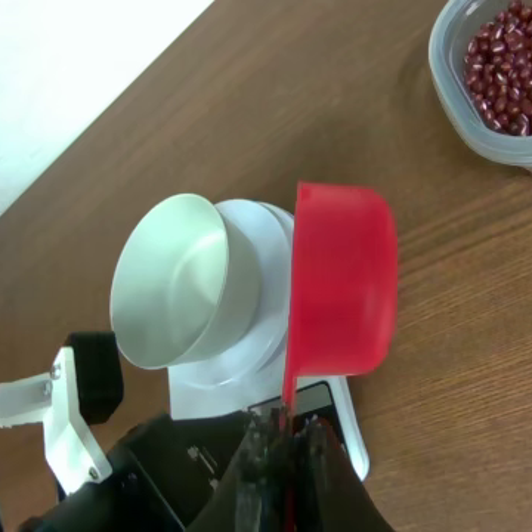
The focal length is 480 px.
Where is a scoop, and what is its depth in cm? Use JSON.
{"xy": [343, 271], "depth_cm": 9.8}
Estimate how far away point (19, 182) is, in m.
0.724
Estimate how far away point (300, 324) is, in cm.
9.8
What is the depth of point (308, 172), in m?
0.387
